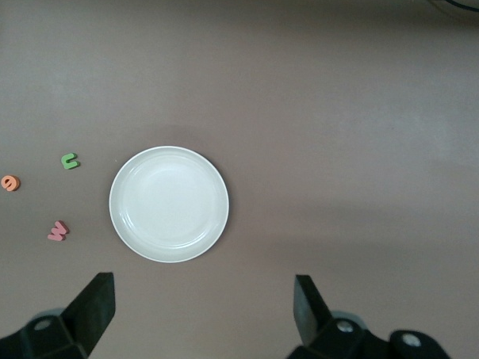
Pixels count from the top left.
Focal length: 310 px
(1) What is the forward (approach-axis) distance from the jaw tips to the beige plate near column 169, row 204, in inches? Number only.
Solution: 14.4
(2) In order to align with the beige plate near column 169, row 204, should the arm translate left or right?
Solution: left
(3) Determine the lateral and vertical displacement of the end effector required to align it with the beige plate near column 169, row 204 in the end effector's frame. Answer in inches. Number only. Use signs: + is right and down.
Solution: (-3.4, 1.6)
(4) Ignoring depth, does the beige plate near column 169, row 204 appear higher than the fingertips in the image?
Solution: yes
